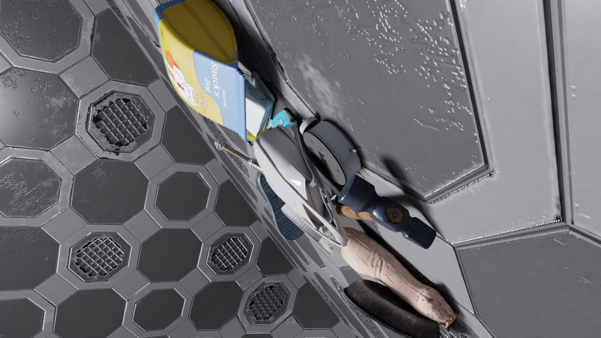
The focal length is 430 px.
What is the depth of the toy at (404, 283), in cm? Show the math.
Edges: (347, 243), (455, 316)
True size ~ 23.5 cm
Size in the image = sqrt((455 - 347)**2 + (316 - 243)**2) = 130 px
Depth = focal length * true size / size in the image = 430 * 23.5 / 130 = 77.7 cm
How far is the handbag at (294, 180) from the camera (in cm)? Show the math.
Edges: (276, 127), (341, 247)
True size ~ 23.4 cm
Size in the image = sqrt((341 - 276)**2 + (247 - 127)**2) = 136 px
Depth = focal length * true size / size in the image = 430 * 23.4 / 136 = 74.0 cm
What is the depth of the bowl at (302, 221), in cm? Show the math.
Edges: (282, 206), (320, 240)
True size ~ 11.9 cm
Size in the image = sqrt((320 - 282)**2 + (240 - 206)**2) = 51 px
Depth = focal length * true size / size in the image = 430 * 11.9 / 51 = 100.3 cm
